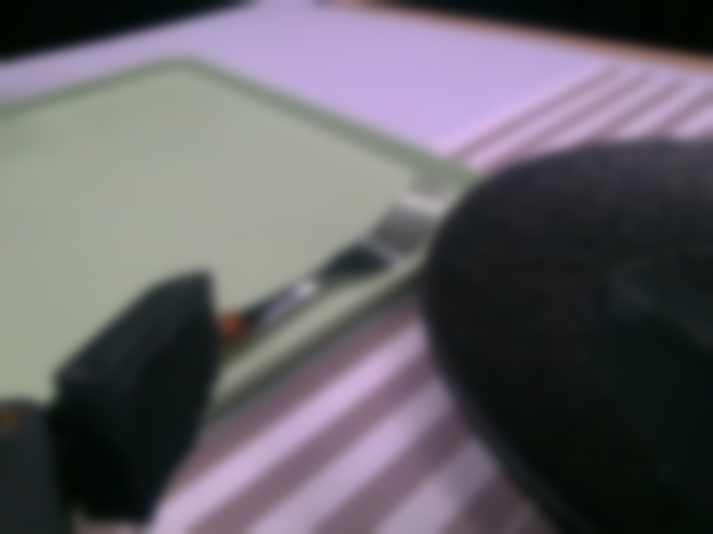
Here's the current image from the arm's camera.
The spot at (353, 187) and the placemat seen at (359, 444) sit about 14.7 centimetres from each other.
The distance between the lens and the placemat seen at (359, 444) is 14.5 centimetres.
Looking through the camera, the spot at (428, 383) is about 15.9 centimetres away.
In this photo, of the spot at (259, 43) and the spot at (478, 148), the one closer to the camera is the spot at (478, 148).
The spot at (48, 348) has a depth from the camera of 18.6 centimetres.
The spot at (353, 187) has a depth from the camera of 25.7 centimetres.
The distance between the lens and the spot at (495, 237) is 18.7 centimetres.
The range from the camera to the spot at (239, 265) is 21.5 centimetres.
